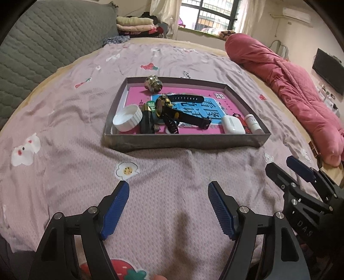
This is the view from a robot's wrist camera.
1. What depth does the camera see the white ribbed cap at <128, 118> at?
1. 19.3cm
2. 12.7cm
1.
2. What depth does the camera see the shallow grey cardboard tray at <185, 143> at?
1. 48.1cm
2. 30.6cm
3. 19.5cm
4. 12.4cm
3.
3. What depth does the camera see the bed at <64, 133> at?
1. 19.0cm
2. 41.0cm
1.
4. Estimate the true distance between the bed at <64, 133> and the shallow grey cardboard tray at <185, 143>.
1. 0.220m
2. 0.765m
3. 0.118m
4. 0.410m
1.
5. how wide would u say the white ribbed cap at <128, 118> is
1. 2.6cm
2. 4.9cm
2.
